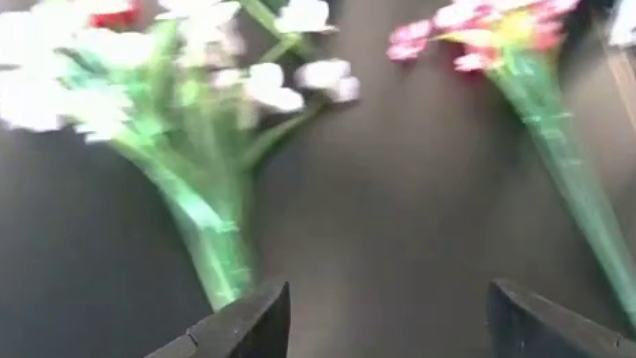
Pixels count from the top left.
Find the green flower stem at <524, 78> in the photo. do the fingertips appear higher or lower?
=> lower
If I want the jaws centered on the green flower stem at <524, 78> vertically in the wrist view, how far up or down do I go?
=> up 4.5 centimeters
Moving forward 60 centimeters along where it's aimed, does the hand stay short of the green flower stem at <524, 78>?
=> nope
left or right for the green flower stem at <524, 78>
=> right
